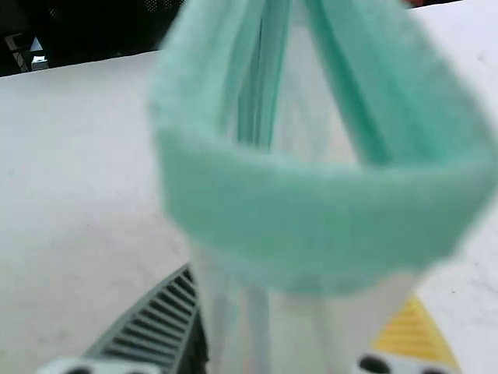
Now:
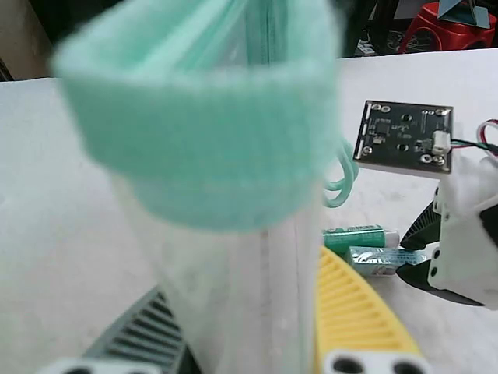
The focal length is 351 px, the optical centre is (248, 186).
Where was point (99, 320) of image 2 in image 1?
[50, 327]
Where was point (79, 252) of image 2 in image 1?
[20, 262]
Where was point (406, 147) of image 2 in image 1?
moved
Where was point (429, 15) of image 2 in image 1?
out of view
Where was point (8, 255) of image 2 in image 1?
out of view
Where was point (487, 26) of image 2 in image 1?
out of view
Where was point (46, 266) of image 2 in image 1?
out of view
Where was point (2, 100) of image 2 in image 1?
out of view
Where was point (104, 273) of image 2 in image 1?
[49, 279]
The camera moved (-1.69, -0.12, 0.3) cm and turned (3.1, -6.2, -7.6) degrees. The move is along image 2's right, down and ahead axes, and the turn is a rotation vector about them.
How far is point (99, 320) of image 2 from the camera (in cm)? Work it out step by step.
Same point in image 1: (50, 327)
Lens distortion: small
Corrected for the turn = (50, 327) rotated by (-3.1, 6.2, 7.6) degrees = (77, 317)
Shift in x = 77 − 99 = -22 px
Pixels from centre = 77 − 248 = -171 px
Depth = (focal length × move right − pixels from centre × move ahead) / shift = (351 × (-1.69) − (-171) × 0.3) / (-22) = (-593.19 − (-51.3)) / (-22) = -541.89 / (-22) = 24.6 cm
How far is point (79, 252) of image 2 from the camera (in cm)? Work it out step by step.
Same point in image 1: (20, 262)
Lens distortion: small
Corrected for the turn = (20, 262) rotated by (-3.1, 6.2, 7.6) degrees = (60, 250)
Shift in x = 60 − 79 = -19 px
Pixels from centre = 60 − 248 = -188 px
Depth = (focal length × move right − pixels from centre × move ahead) / shift = (351 × (-1.69) − (-188) × 0.3) / (-19) = (-593.19 − (-56.4)) / (-19) = -536.79 / (-19) = 28.3 cm
